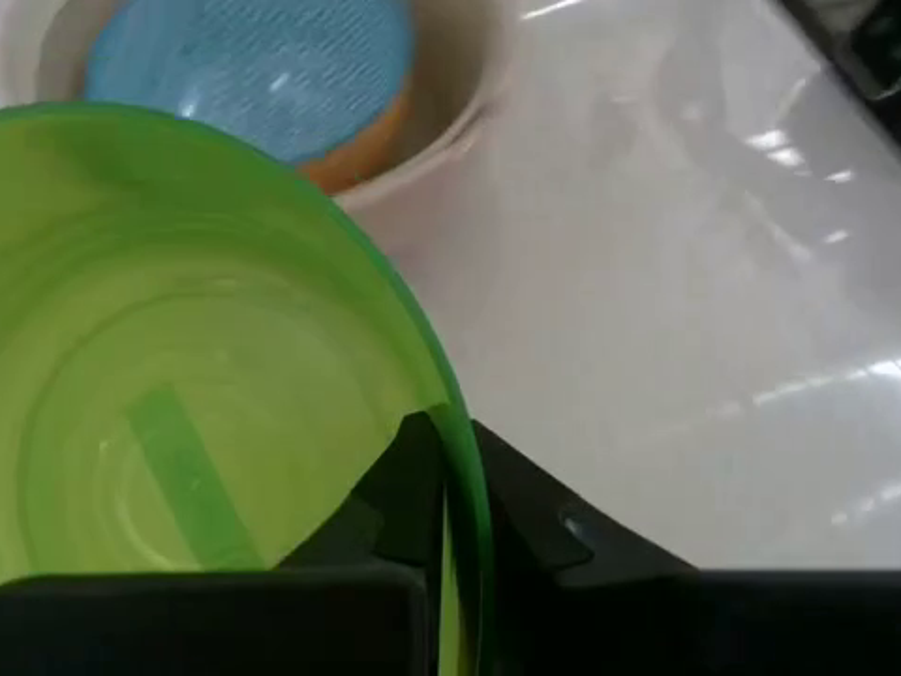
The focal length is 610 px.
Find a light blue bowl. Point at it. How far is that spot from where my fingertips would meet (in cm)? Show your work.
Where the fingertips would meet: at (446, 449), depth ≈ 11.0 cm
Light blue bowl: at (282, 72), depth ≈ 22.6 cm
Forward = object depth − fingertip depth = 22.6 − 11.0 = 11.6 cm
Right of the fingertips ≈ -5.0 cm
Down from the fingertips ≈ -12.0 cm
Straight-line distance = √(forward² + right² + down²) = √(11.6² + (-5.0)² + (-12.0)²) = 17.4 cm
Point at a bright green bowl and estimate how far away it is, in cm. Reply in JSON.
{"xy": [115, 359], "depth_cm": 14.6}
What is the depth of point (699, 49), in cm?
36.1
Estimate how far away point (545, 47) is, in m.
0.359
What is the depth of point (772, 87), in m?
0.348
